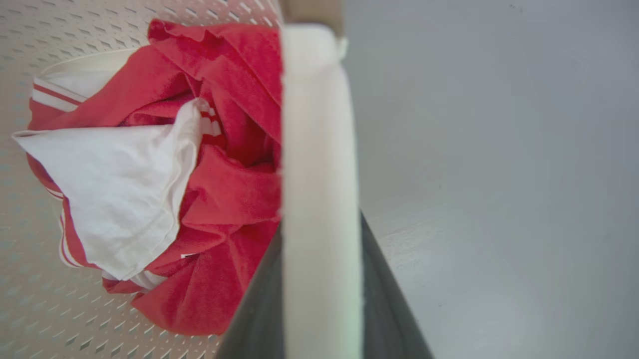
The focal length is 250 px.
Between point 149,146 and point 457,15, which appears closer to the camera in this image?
point 149,146

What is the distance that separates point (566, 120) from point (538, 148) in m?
0.052

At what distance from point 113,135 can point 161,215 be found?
2.79 inches

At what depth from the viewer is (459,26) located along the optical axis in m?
0.295

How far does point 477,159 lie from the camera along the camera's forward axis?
1.044 feet

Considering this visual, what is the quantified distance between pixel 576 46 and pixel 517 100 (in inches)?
3.96

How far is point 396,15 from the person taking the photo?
29.7cm

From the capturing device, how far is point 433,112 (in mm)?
315

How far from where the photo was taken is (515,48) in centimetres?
29.6

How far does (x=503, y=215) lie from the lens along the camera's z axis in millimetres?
317

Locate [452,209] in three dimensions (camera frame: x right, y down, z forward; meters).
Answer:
(0.182, 0.045, 0.325)

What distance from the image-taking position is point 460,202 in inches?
12.76

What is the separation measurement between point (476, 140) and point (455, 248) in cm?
14.6

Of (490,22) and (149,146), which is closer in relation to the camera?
(149,146)

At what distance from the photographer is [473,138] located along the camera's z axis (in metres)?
0.316

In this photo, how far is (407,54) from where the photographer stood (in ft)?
1.001

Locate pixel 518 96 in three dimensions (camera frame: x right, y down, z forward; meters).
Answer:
(0.261, -0.102, 0.305)

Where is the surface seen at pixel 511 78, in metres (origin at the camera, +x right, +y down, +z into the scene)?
(0.250, -0.125, 0.302)

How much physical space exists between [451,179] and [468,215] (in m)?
0.055

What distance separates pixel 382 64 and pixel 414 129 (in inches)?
3.67

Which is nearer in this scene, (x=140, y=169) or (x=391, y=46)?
(x=140, y=169)
